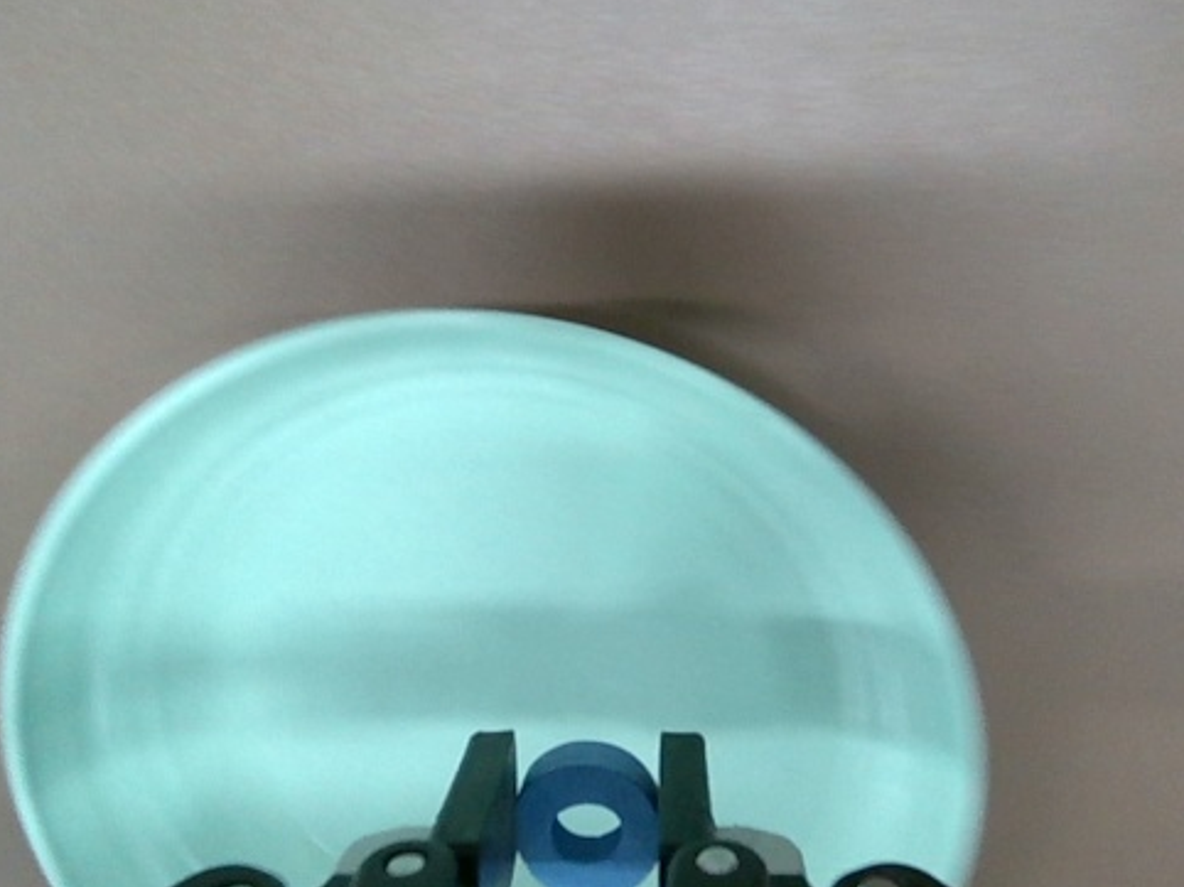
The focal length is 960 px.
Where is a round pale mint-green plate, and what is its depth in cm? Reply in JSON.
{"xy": [394, 534], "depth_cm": 19.7}
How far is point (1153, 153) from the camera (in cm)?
17.7
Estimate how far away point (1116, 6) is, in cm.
17.0
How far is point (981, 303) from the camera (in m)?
0.186
